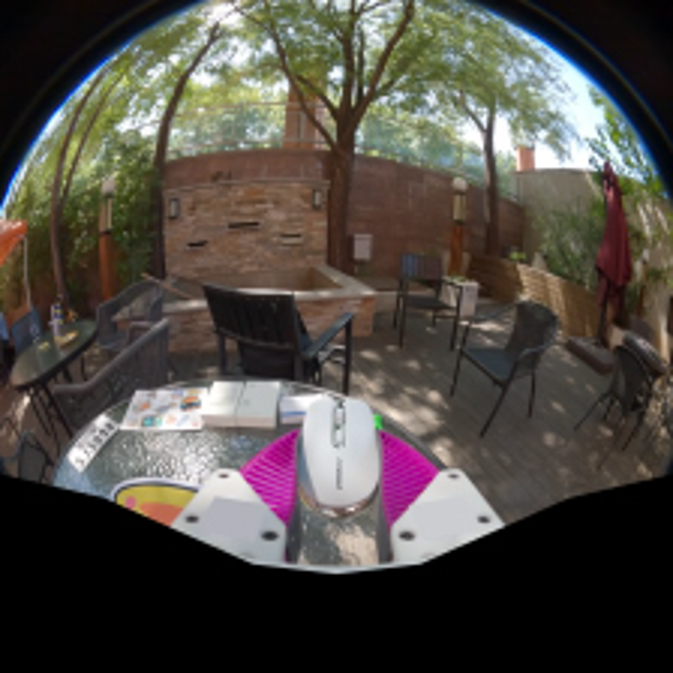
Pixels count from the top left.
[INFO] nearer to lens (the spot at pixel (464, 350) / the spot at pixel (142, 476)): spot at pixel (142, 476)
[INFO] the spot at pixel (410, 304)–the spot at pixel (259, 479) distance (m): 2.46
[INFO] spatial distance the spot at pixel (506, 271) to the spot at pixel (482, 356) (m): 3.88
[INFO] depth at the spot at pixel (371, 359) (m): 2.29
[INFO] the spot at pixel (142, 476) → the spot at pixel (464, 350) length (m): 1.75
